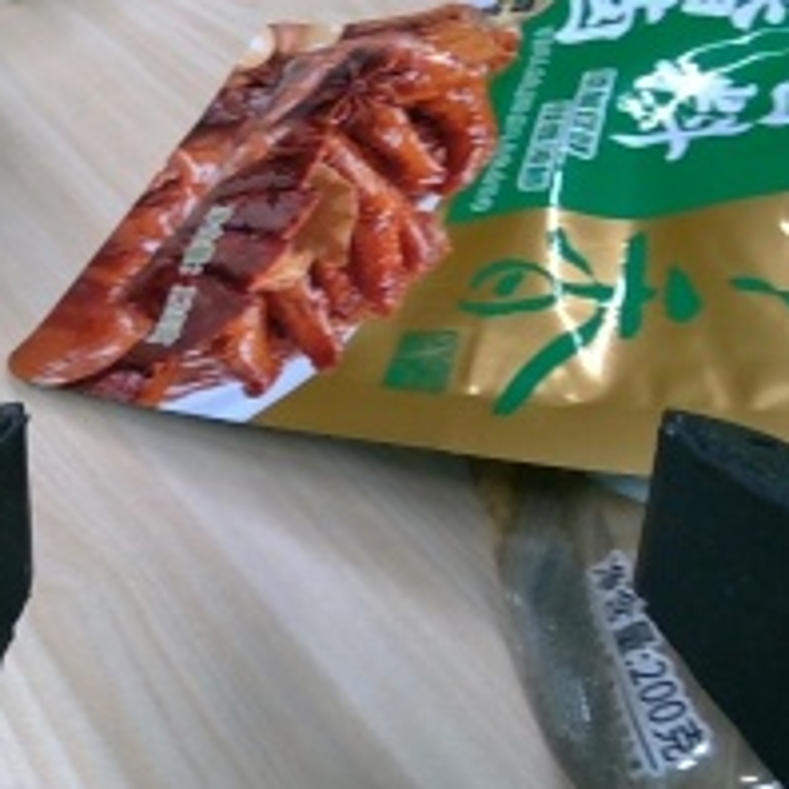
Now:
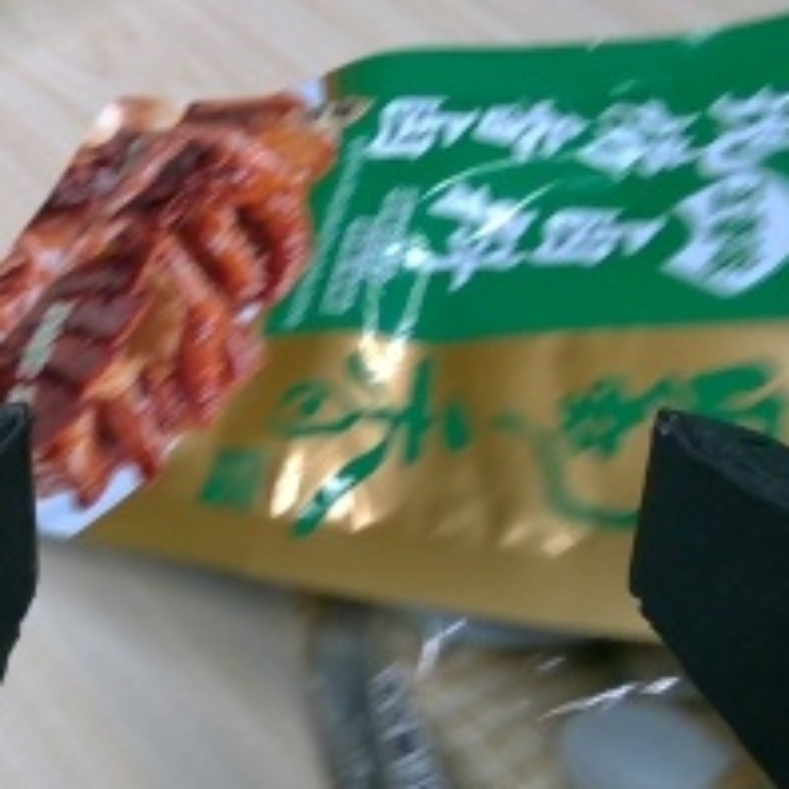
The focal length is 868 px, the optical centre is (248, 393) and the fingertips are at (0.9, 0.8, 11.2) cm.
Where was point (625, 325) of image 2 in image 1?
out of view
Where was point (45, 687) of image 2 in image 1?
[210, 582]
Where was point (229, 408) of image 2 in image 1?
[413, 293]
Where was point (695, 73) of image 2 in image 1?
out of view
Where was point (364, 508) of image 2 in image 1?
[578, 381]
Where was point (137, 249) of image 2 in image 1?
[303, 148]
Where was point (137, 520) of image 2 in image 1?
[315, 404]
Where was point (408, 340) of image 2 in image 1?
[618, 214]
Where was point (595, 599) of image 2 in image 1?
out of view
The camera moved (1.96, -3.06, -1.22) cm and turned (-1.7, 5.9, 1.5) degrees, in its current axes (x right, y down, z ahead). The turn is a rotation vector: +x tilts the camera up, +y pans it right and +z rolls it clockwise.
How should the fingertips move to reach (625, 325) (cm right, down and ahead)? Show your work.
Match in image 1: out of view, so can't triangulate
Depth ≈ 16.5 cm
Right of the camera = (x − centre x) × depth / focal length = (625 − 248) × 16.5 / 868 = 7.2 cm
Down from the camera = (y − centre y) × depth / focal length = (325 − 393) × 16.5 / 868 = -1.3 cm
Offset = (right, down, depth) − fingertips = (7.2, -1.3, 16.5) − (0.9, 0.8, 11.2) = (6.3, -2.1, 5.3) cm
If I closed now, would that point be between the fingertips? no
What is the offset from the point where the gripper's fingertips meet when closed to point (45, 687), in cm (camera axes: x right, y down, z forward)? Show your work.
Match in image 1: (210, 582)
Lens distortion: small
Corrected for the turn = (210, 582) rotated by (1.7, -5.9, -1.5) degrees = (125, 559)
Disparity in y = 559 − 687 = -128 px
Pixels from centre = 559 − 393 = 166 px
Depth = (focal length × move down − pixels from centre × move ahead) / disparity = (868 × (-3.06) − 166 × (-1.22)) / (-128) = (-2656.08 − (-202.52)) / (-128) = -2453.56 / (-128) = 19.2 cm
Right of the camera = (x − centre x) × depth / focal length = (45 − 248) × 19.2 / 868 = -4.5 cm
Down from the camera = (y − centre y) × depth / focal length = (687 − 393) × 19.2 / 868 = 6.5 cm
Offset = (right, down, depth) − fingertips = (-4.5, 6.5, 19.2) − (0.9, 0.8, 11.2) = (-5.4, 5.7, 8.0) cm
If I closed now, would that point be between the fingertips? no
